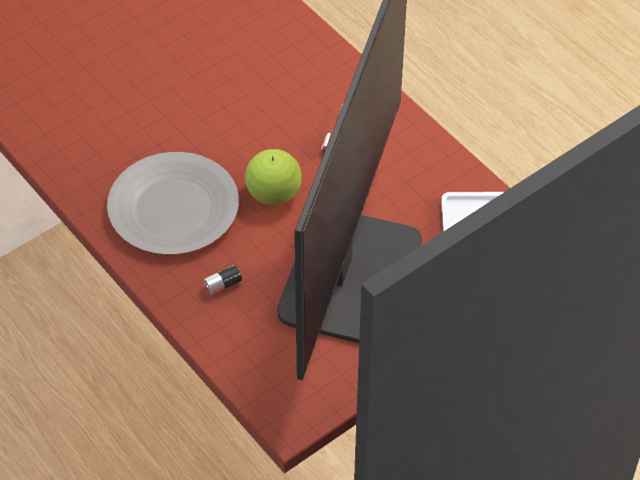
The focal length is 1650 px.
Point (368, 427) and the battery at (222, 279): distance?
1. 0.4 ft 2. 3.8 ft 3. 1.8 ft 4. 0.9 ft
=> 3.
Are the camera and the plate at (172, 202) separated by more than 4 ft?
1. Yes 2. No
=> 1.
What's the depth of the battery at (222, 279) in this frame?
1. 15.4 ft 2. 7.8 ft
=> 2.
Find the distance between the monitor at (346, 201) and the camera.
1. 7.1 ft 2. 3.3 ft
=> 1.
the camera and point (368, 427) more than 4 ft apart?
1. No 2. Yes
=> 2.
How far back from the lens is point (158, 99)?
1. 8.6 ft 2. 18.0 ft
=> 1.
